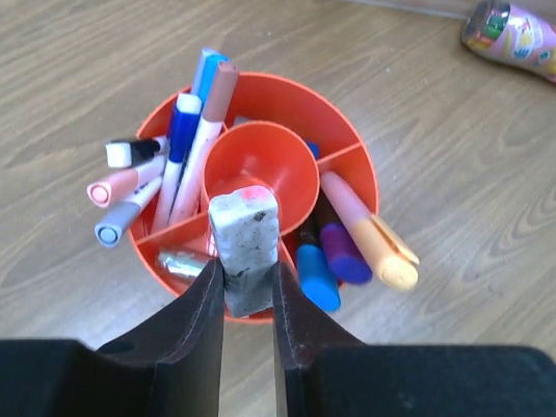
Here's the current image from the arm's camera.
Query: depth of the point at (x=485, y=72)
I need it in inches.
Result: 15.8 in
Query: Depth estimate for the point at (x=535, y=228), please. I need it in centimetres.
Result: 37.4 cm
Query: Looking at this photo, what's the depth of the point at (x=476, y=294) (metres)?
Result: 0.349 m
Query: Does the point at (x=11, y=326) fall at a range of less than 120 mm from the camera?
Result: No
